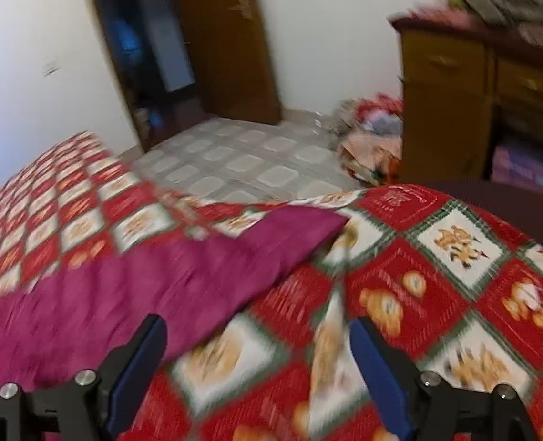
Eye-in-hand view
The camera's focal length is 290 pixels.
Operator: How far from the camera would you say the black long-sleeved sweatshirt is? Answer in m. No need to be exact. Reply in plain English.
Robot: I can't tell, because I don't see any black long-sleeved sweatshirt.
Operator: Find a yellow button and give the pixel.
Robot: No yellow button in view, so I can't say.
Operator: Give the pixel coordinates of an open door.
Robot: (216, 23)
